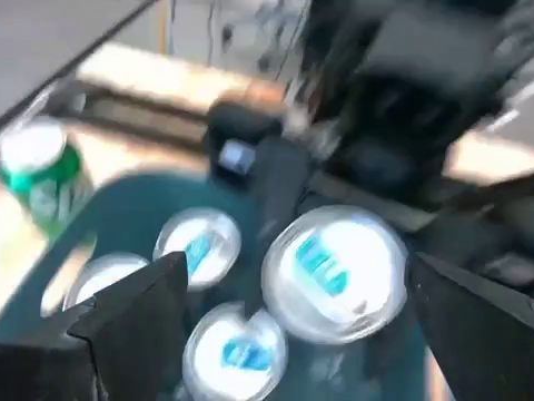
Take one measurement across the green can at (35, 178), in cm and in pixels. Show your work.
Real size: about 6.0 cm
Edges: (14, 195), (73, 148)
Size in pixels = sqrt((73 - 14)^2 + (195 - 148)^2) = 75 px
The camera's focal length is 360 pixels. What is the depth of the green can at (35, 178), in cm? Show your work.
Depth = focal length * real size / size in pixels = 360 * 6.0 / 75 = 28.8 cm
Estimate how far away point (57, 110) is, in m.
0.471
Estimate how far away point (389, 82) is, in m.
0.147
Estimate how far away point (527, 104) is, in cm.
209.6
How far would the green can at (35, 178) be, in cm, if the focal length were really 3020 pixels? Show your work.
Depth = focal length * real size / size in pixels = 3020 * 6.0 / 75 = 241.6 cm
